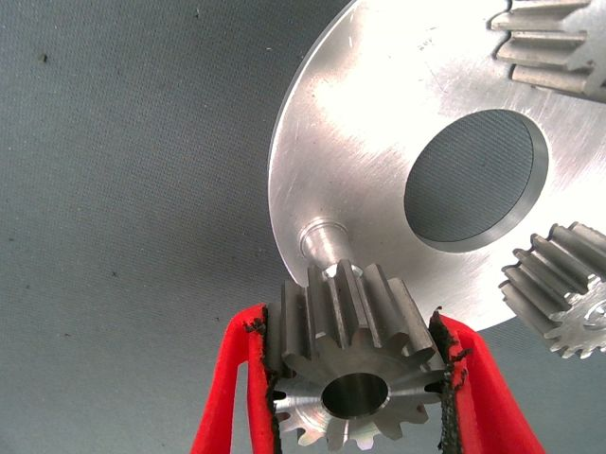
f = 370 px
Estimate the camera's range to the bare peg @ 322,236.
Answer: 11.6 cm.
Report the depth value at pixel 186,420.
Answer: 16.9 cm.
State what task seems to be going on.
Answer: Fitting gears onto a plate's pegs
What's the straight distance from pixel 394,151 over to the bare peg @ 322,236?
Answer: 3.4 cm.
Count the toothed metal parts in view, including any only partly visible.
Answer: Three
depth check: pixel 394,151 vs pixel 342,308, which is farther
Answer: Pixel 394,151.
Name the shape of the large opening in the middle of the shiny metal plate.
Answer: Round
